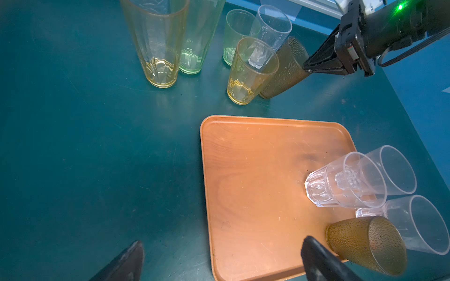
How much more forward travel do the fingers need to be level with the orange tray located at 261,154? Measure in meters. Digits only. 0.215
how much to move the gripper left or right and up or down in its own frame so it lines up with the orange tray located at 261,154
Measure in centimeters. 8.2 right, 5.2 down
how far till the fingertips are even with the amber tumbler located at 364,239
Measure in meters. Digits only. 0.086
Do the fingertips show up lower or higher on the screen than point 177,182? lower
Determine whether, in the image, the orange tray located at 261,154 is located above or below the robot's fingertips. above
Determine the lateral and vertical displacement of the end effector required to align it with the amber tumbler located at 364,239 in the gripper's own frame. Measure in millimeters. 206 right, 112 down
